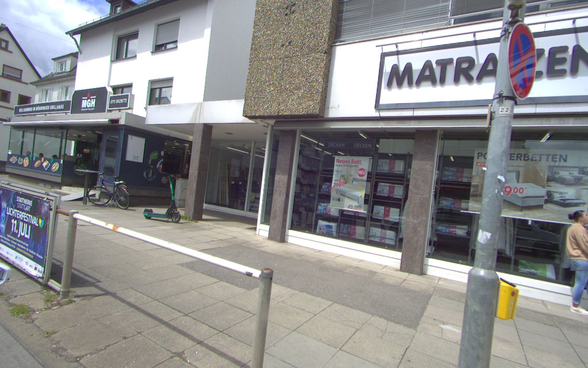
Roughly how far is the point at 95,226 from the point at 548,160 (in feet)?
30.0

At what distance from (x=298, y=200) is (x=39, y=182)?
43.1ft

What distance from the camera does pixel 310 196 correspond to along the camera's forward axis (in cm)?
957

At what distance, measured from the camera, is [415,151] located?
590 centimetres

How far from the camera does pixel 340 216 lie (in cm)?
770

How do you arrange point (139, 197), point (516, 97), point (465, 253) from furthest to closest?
1. point (139, 197)
2. point (465, 253)
3. point (516, 97)

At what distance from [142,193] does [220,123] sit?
470cm

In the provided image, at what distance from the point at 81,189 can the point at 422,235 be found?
13053 mm

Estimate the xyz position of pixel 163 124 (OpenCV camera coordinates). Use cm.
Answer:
(-440, -218, 1008)

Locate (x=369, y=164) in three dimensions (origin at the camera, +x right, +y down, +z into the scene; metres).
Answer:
(1.69, -0.61, 6.90)

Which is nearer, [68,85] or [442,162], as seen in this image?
[442,162]

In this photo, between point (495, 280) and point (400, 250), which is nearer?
point (495, 280)

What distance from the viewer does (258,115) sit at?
7286mm

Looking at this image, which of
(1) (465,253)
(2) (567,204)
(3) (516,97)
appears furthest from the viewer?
(1) (465,253)

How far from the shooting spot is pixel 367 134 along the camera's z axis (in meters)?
8.06

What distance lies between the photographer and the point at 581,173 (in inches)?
194

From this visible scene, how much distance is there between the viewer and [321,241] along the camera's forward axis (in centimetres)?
712

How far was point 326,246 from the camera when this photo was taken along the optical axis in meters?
7.06

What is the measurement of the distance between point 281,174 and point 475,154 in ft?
14.2

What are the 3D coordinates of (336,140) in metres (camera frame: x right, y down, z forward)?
(1.30, -1.56, 9.46)

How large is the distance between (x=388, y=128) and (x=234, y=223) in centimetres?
569

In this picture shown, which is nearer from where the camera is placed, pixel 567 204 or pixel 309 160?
pixel 567 204

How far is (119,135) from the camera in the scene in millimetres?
10575
